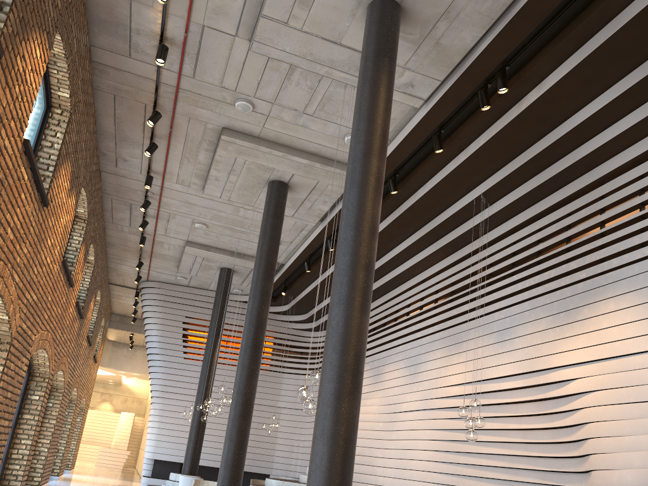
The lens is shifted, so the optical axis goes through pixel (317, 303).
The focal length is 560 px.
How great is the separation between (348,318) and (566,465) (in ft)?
14.6

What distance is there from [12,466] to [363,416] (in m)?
6.81

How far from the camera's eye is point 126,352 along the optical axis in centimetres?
2875

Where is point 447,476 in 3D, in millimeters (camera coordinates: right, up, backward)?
(2182, -2911, -9398)

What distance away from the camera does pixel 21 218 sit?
5873mm

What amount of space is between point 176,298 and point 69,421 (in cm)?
468

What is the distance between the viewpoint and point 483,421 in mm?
7808

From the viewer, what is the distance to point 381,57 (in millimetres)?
5609

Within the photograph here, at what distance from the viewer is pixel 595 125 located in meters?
6.71

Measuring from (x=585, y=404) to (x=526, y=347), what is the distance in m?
1.32

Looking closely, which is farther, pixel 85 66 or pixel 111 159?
pixel 111 159

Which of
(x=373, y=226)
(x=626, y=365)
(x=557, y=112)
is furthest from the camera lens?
(x=557, y=112)

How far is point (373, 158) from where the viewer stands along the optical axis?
17.3 ft

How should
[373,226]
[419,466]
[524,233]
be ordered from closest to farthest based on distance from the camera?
[373,226] < [524,233] < [419,466]

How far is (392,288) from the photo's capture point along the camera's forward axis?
42.2 feet

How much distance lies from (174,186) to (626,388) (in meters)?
8.48

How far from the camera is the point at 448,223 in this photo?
31.9ft

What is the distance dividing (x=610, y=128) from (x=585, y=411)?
3.38 m

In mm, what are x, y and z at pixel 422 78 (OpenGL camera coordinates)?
(1299, 2790, -6912)

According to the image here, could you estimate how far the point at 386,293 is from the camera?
43.4 ft

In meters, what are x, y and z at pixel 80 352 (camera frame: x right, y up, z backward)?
(-6.10, -1.27, -14.32)

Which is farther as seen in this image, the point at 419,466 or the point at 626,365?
the point at 419,466

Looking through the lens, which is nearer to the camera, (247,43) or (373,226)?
(373,226)
